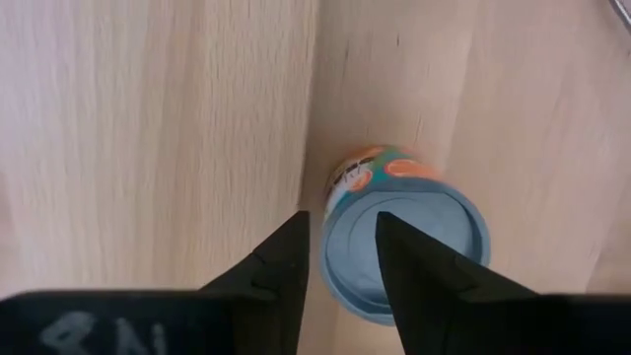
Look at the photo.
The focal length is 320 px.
Query: What's the camera's distance to the spot at pixel (619, 131) (centimetres)? Number only.
Result: 15.9
Query: What's the camera's distance to the spot at pixel (218, 177) (centimetres)? Number only.
Result: 12.9
Query: What's the camera's distance to the orange-labelled can near (357, 243) (centimetres)? Number only.
Result: 12.5
Query: What's the camera's distance to the spot at pixel (117, 164) (centimetres)? Number only.
Result: 12.9
Query: What's the camera's distance to the spot at pixel (103, 217) (centimetres)? Number only.
Result: 13.5
Query: What's the camera's distance to the spot at pixel (70, 206) (centimetres)? Number only.
Result: 13.4
